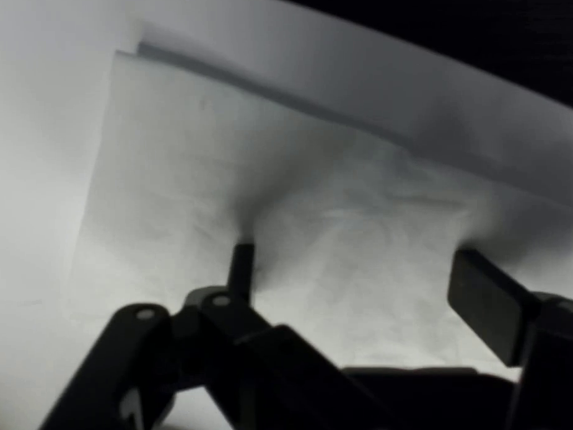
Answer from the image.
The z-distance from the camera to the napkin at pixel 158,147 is 15.2cm.
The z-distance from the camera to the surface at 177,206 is 16.0cm.
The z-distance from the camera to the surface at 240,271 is 13.9cm.
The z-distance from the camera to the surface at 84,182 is 15.8cm.
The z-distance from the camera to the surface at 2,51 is 14.1cm.
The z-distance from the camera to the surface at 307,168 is 15.2cm.
